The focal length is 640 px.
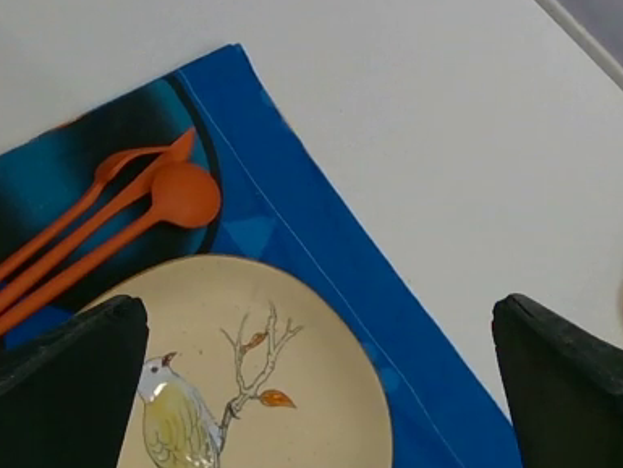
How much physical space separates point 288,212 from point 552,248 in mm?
226

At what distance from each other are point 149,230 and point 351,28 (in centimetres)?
22.1

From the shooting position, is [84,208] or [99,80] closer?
[84,208]

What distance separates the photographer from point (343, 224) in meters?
0.410

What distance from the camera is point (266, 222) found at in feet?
1.269

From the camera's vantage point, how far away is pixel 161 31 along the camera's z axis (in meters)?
0.397

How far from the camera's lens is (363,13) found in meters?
0.475

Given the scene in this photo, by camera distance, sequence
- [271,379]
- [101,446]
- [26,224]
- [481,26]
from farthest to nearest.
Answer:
[481,26] > [271,379] > [26,224] > [101,446]

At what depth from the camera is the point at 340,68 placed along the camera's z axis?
45.0 cm

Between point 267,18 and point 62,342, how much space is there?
0.364 meters

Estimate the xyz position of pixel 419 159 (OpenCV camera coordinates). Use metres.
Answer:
(0.079, -0.054, 0.457)

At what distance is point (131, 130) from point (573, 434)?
31.5 centimetres

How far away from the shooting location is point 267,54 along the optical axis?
1.398 ft

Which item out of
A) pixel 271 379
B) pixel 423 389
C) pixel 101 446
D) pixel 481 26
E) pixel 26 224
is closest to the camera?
pixel 101 446

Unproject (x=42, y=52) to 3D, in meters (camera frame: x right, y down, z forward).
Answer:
(-0.150, -0.101, 0.361)

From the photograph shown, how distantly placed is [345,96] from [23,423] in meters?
0.376

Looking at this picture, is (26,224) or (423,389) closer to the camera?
(26,224)

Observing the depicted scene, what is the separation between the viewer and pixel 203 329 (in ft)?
1.132

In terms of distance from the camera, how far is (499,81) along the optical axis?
0.519 meters

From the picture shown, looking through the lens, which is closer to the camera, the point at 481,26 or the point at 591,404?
the point at 591,404

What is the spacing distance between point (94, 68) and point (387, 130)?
19.7 centimetres

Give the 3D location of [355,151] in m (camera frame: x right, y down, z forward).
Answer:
(0.030, -0.056, 0.433)

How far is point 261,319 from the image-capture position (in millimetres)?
358
